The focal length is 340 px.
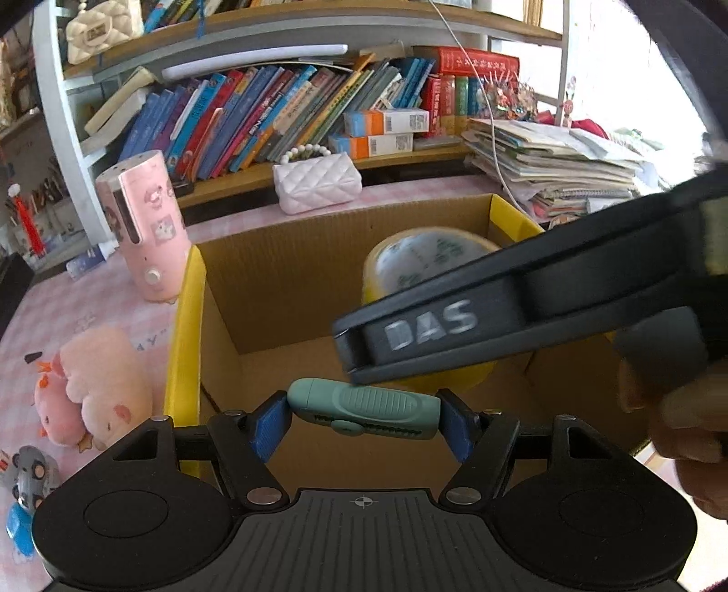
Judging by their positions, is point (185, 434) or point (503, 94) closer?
point (185, 434)

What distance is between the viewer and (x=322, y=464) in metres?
0.219

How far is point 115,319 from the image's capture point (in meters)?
0.331

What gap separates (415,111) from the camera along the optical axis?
0.519 m

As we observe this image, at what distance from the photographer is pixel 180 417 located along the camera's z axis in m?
0.121

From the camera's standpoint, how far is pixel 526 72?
627mm

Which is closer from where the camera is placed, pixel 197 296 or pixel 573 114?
pixel 197 296

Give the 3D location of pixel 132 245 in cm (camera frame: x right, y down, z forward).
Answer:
(-24.6, -7.4, 29.2)

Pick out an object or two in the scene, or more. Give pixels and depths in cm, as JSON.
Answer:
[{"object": "pink plush toy", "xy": [98, 383], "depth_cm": 19.4}, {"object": "open cardboard box", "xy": [282, 283], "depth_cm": 25.0}, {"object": "teal utility knife", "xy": [364, 408], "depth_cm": 12.7}, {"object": "pink cylinder", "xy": [146, 228], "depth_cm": 29.0}]

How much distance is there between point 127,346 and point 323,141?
48.1 cm

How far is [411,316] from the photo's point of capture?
0.070 meters

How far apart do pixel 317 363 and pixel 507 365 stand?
0.534 ft

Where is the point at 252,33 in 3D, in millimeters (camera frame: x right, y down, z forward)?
(-196, -486, 413)

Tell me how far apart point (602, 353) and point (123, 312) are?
0.473 meters

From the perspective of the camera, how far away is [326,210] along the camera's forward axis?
0.480 m

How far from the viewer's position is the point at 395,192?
526 mm

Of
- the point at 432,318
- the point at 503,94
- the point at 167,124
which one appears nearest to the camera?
the point at 432,318
